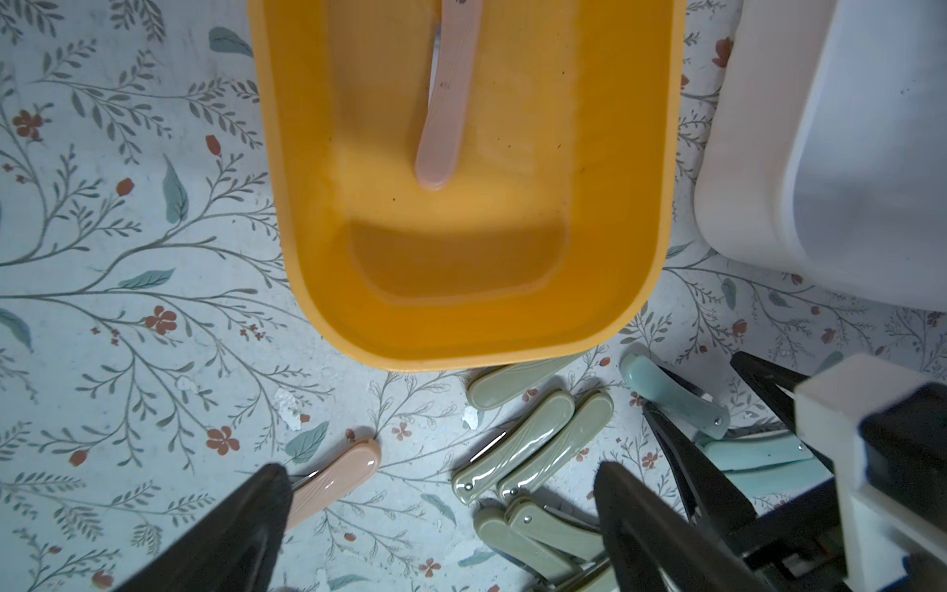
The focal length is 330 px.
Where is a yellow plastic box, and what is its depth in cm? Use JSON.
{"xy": [504, 268], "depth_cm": 20.2}
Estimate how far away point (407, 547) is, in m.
0.233
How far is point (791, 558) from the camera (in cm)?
14.8
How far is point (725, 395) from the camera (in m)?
0.241
